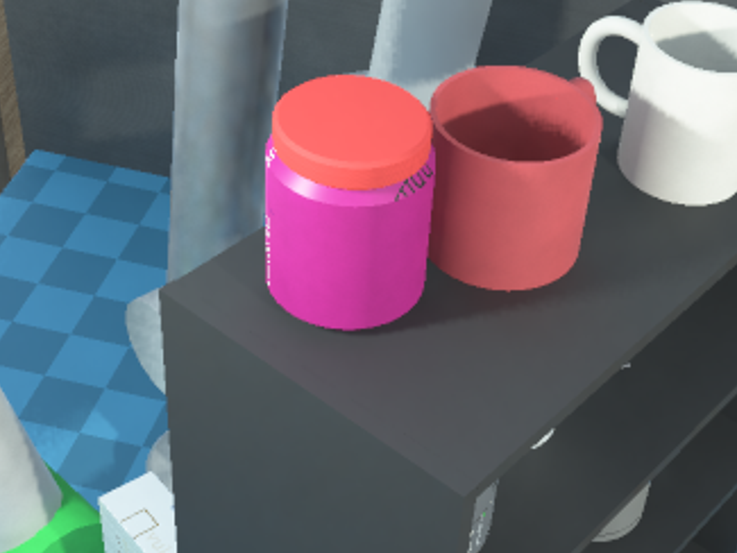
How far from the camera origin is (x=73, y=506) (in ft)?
3.225

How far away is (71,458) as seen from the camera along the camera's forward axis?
119.6 centimetres

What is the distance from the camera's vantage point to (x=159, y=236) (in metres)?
1.410

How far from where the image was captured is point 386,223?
24.92 inches

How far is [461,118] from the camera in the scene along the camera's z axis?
726 millimetres

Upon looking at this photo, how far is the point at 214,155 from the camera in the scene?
89.7 cm

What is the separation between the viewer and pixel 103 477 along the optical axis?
3.882ft

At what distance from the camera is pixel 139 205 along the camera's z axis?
144.5 cm

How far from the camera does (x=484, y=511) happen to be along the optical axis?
736 millimetres
